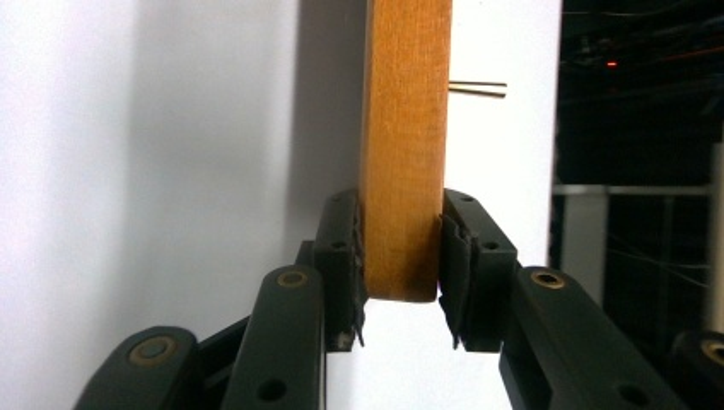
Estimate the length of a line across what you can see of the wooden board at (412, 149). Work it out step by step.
True span ≈ 2.1 cm
Opposite edges: (362, 148), (442, 151)
Apparent span = sqrt((442 - 362)^2 + (151 - 148)^2) = 80 px
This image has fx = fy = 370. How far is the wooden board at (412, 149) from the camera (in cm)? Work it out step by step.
Depth = focal length * true span / apparent span = 370 * 2.1 / 80 = 9.7 cm
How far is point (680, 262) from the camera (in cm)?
166.2
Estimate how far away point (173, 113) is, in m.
0.126
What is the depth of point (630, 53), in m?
1.903
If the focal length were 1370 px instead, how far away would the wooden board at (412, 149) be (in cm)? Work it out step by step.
Depth = focal length * true span / apparent span = 1370 * 2.1 / 80 = 36.0 cm
